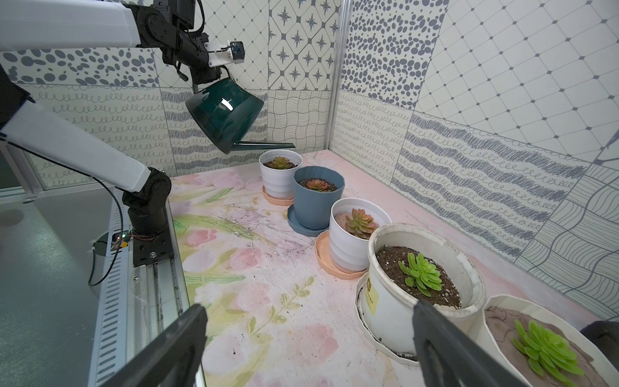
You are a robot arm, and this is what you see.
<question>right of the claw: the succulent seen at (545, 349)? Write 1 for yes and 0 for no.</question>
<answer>1</answer>
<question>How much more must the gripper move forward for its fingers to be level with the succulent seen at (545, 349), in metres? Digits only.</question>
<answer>0.09</answer>
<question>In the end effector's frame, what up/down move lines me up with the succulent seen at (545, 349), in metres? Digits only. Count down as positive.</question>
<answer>0.19</answer>
